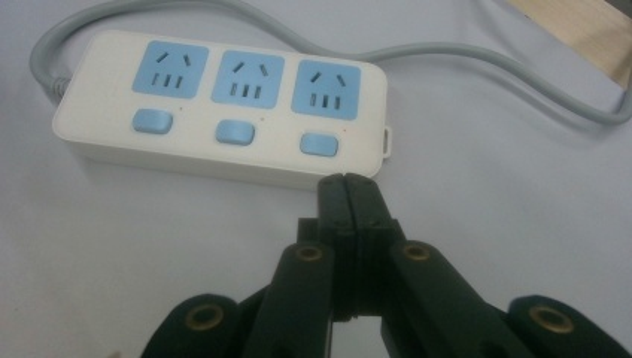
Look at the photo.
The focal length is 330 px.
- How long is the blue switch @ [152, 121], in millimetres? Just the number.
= 19
